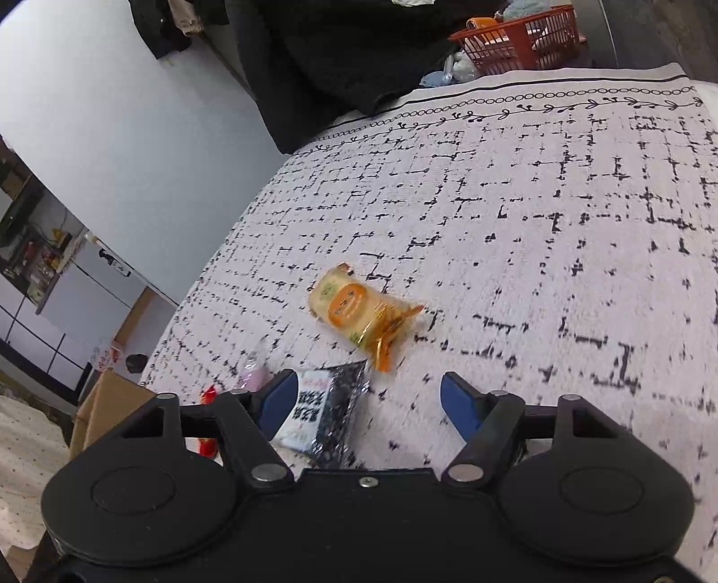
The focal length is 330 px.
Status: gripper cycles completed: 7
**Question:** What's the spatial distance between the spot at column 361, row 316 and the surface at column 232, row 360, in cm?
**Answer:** 17.5 cm

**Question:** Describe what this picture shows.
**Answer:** A black gripper with blue fingertips faces a table with a black-and-white patterned cloth, on which lie a few small wrapped packets, with a red basket and dark fabric farther back.

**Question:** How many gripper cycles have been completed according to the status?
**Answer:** The gripper has completed 7 cycles.

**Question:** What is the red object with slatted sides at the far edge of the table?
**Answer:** A plastic basket

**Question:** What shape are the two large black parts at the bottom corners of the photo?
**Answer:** Rounded, like discs

